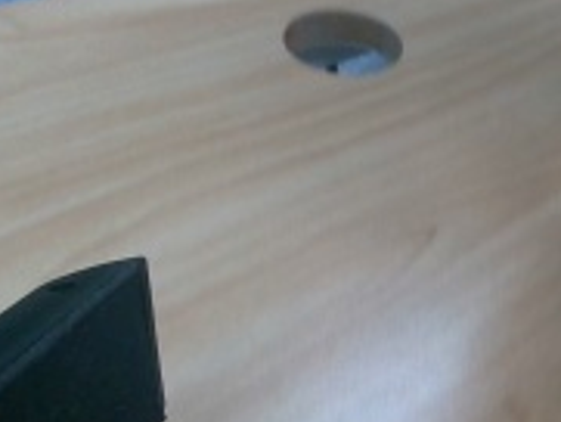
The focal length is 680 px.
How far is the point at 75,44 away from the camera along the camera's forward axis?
0.28 meters

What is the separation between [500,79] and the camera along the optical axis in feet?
0.90

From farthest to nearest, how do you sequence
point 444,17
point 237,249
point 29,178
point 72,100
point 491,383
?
point 444,17, point 72,100, point 29,178, point 237,249, point 491,383

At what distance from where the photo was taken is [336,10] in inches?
12.19

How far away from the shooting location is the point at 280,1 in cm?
31.3

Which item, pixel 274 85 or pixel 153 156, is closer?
pixel 153 156

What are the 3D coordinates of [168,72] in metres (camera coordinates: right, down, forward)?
(-0.040, -0.051, 0.272)

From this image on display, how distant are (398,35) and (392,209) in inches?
4.27

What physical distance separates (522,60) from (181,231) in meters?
0.17

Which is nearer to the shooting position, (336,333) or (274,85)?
(336,333)

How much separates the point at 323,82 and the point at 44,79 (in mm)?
100

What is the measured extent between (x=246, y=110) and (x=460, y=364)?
12.7 cm

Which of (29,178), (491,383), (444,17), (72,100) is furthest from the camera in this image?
(444,17)

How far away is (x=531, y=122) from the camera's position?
10.05 inches

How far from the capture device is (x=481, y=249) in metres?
0.21

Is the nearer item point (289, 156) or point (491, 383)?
point (491, 383)

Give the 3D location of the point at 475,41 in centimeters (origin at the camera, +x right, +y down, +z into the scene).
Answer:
(8.7, -7.6, 29.5)

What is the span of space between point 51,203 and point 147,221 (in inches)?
1.16

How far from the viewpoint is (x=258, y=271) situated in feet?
0.67

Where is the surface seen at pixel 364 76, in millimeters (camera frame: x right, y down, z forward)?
(34, -54, 274)

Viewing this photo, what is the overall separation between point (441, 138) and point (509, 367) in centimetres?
10.0

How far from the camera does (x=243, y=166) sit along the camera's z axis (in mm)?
235

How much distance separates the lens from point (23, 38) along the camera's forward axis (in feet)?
0.94
